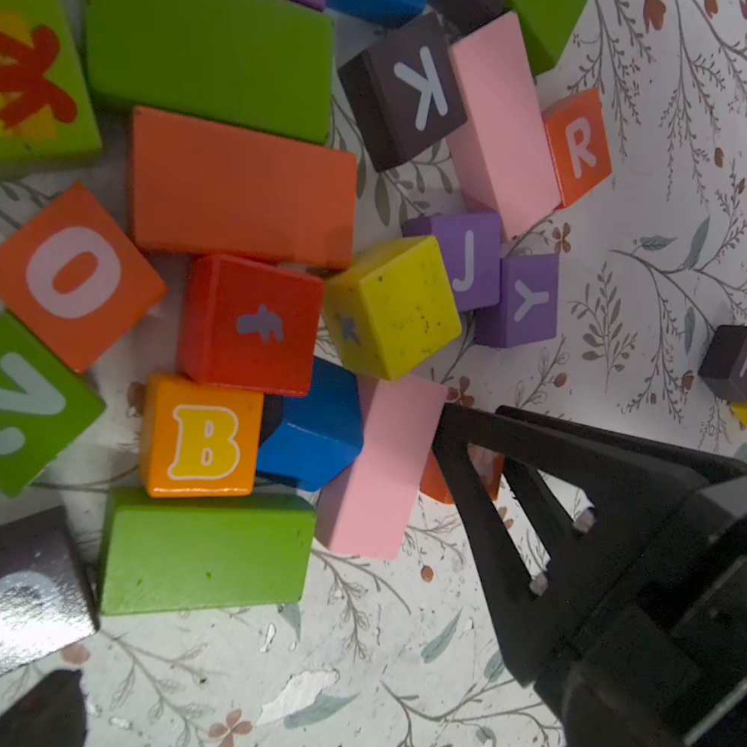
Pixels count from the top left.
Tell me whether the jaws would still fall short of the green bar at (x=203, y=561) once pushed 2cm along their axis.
Yes.
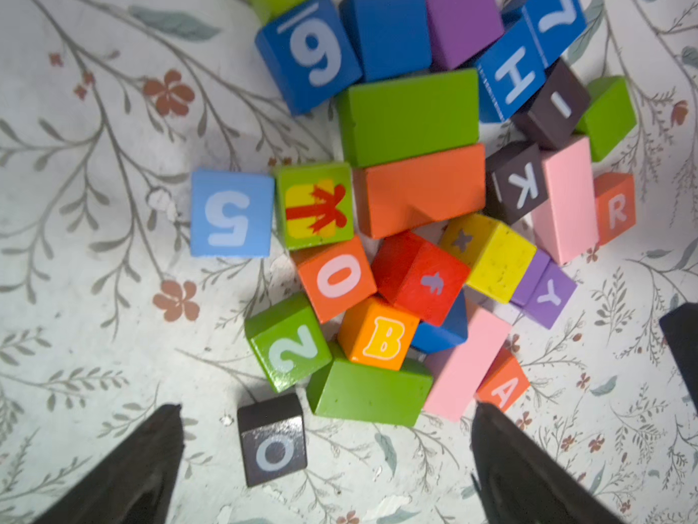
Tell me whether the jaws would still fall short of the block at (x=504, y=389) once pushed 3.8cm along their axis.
Yes.
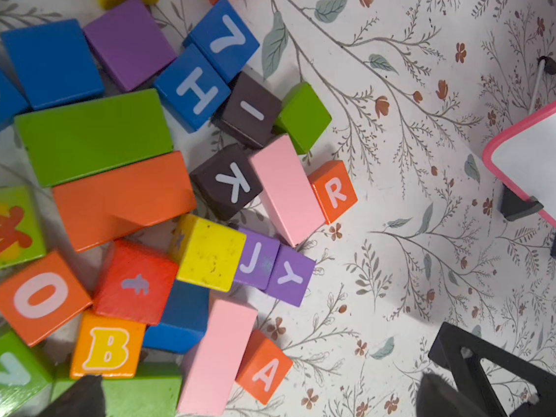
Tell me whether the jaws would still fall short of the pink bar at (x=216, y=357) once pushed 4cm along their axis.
Yes.
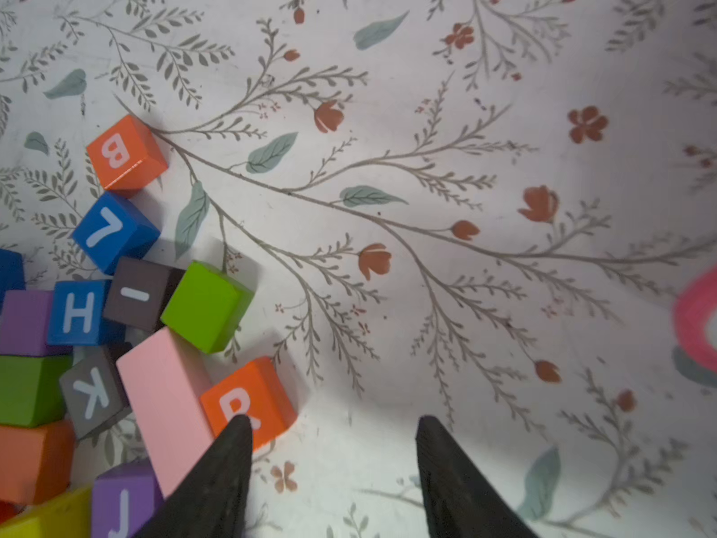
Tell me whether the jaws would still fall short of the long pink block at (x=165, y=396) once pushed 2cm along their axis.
Yes.
